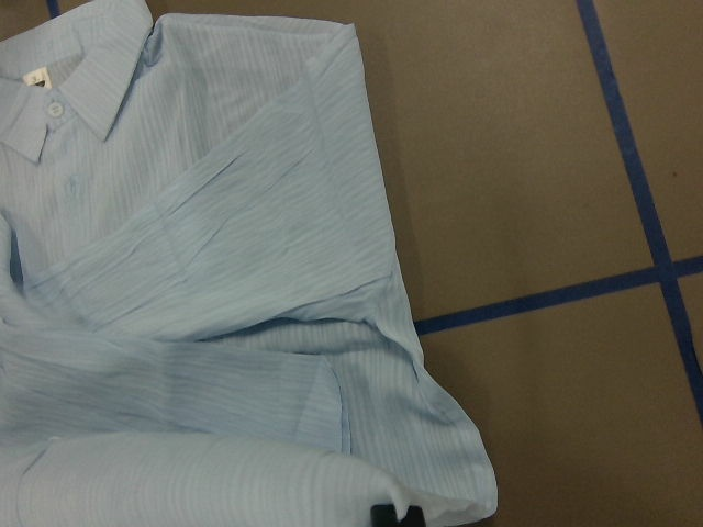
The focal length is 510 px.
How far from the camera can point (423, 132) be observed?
353mm

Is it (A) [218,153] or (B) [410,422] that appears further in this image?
(A) [218,153]

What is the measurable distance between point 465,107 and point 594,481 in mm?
255

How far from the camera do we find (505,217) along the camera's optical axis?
0.336m

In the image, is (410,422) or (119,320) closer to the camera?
(410,422)

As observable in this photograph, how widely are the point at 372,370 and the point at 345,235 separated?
0.310 feet

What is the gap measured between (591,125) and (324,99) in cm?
18.0

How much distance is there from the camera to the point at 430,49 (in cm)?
35.7

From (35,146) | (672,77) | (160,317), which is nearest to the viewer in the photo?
(672,77)

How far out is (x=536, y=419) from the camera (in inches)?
12.71

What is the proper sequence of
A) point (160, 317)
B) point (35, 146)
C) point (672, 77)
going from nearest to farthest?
point (672, 77) → point (160, 317) → point (35, 146)

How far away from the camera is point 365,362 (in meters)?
0.347

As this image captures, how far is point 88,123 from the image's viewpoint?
16.33 inches

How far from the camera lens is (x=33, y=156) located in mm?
426

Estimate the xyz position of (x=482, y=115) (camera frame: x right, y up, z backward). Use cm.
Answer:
(8.8, 9.9, -34.5)

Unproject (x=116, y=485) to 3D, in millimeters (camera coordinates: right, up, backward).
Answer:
(-106, -100, -227)

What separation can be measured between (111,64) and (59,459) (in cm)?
30.7

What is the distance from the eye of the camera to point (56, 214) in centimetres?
41.6

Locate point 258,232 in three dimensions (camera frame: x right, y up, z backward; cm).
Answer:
(-6.9, 2.2, -37.4)

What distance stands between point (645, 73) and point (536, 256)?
5.33 inches

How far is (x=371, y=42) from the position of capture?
0.367 m

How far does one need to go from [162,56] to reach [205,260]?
16.8cm
